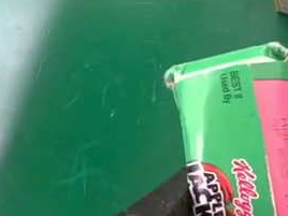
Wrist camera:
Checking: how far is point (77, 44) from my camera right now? Approx. 27.5 centimeters.
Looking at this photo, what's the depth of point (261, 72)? Approx. 8.5 centimeters.
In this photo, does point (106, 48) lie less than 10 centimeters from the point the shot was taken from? No.
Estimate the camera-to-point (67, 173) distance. Approx. 26.0 centimeters.
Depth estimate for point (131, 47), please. Approx. 25.5 centimeters.
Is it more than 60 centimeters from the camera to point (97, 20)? No.
